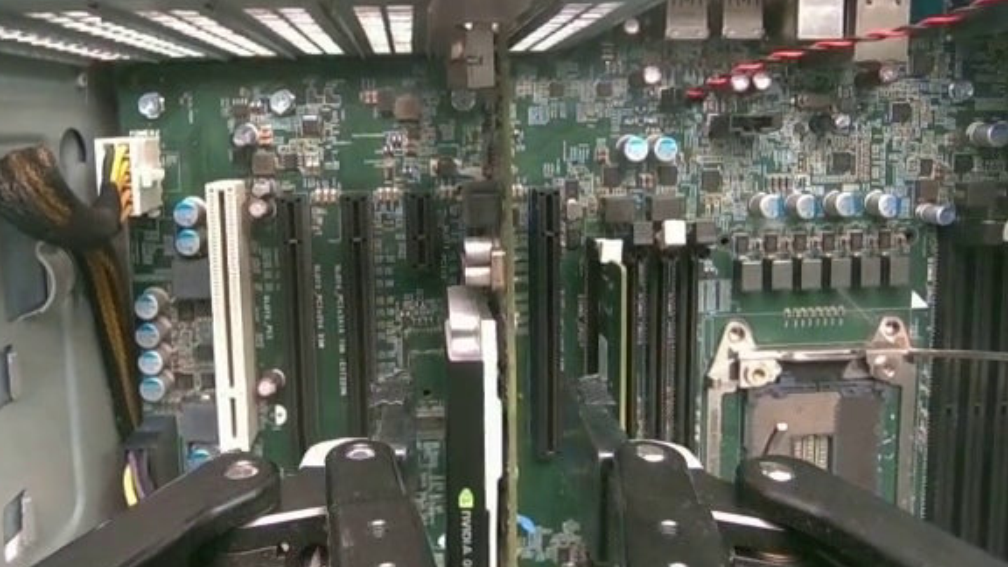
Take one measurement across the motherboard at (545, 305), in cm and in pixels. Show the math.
Actual size ≈ 27.2 cm
Endpoints: (139, 341), (937, 271)
Size in pixels = sqrt((937 - 139)^2 + (341 - 271)^2) = 801 px
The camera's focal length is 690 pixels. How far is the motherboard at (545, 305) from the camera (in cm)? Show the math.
Distance from the camera = focal length * actual size / size in pixels = 690 * 27.2 / 801 = 23.4 cm
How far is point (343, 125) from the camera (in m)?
0.224
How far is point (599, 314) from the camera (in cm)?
22.7
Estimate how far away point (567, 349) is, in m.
0.234
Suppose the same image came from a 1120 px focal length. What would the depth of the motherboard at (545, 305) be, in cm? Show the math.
Distance from the camera = focal length * actual size / size in pixels = 1120 * 27.2 / 801 = 38.0 cm
